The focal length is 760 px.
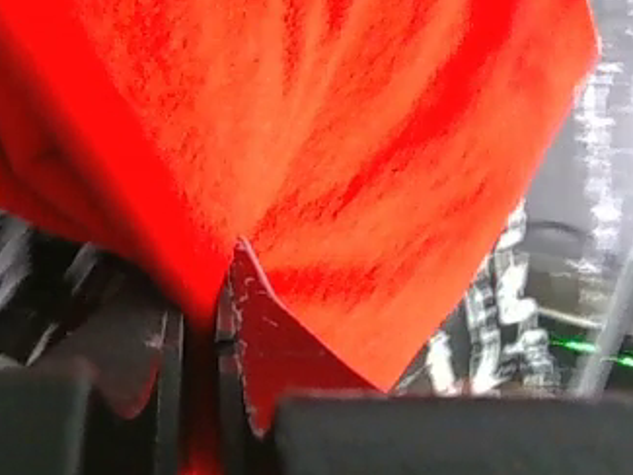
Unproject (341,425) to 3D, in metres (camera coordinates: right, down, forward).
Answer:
(0.001, 0.008, 0.034)

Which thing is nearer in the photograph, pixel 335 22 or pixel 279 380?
pixel 279 380

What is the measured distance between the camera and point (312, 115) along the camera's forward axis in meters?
0.17

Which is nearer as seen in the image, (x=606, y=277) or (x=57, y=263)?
(x=57, y=263)

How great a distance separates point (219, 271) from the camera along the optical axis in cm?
12.0

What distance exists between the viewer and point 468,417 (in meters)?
0.04

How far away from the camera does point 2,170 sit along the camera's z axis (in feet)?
0.36

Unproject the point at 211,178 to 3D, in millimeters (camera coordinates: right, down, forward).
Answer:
(-18, -10, 132)

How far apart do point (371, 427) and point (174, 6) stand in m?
0.11

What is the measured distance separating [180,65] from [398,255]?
0.278ft

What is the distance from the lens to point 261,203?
15.2cm

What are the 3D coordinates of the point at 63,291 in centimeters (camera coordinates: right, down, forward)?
(-4.7, 1.0, 13.7)

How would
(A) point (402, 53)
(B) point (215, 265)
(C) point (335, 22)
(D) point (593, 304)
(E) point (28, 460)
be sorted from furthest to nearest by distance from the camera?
(D) point (593, 304), (A) point (402, 53), (C) point (335, 22), (B) point (215, 265), (E) point (28, 460)

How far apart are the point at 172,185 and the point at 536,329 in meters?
0.36

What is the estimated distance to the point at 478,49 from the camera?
0.22m

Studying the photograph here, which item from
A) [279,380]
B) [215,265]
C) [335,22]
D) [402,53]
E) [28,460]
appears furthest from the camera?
[402,53]

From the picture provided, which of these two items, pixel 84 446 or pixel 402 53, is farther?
pixel 402 53

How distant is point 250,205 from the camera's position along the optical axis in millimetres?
146

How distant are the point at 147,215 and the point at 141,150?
0.035 ft

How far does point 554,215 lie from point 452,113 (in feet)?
0.76

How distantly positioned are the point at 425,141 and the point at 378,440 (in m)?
0.17

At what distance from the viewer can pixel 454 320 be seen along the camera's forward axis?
0.33 metres

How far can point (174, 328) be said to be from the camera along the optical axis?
95 millimetres
